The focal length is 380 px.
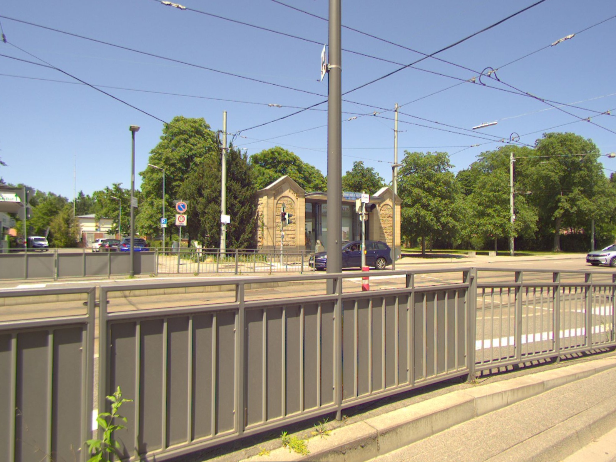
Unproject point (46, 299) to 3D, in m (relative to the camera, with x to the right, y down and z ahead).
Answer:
(-6.01, 1.52, 8.43)

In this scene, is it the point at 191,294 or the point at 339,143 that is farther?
the point at 191,294

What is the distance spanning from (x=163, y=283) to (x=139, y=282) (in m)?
0.61

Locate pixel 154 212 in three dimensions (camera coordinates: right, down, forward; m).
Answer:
(-14.75, -1.71, 35.82)

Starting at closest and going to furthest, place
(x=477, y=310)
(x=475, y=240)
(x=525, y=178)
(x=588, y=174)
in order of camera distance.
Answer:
(x=477, y=310)
(x=588, y=174)
(x=525, y=178)
(x=475, y=240)

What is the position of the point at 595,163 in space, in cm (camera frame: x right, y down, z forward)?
(3510, -793, 4804)

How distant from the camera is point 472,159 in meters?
53.2

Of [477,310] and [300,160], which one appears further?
[300,160]

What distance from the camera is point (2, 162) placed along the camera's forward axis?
27168mm

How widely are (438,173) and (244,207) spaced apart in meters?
18.1

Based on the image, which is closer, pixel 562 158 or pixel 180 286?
pixel 180 286

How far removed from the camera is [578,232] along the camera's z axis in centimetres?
5148

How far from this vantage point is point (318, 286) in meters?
11.7

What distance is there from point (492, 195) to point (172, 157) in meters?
33.0

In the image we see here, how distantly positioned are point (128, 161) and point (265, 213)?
40.5 ft

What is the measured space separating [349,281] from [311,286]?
1.86 meters

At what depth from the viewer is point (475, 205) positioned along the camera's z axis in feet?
136

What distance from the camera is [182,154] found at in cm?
3705

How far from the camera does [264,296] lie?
9.58 metres

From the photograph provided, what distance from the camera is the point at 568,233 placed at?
52717mm

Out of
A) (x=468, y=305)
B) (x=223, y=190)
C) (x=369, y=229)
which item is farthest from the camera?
(x=369, y=229)

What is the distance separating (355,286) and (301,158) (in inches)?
1405

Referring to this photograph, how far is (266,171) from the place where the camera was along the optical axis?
42813 mm
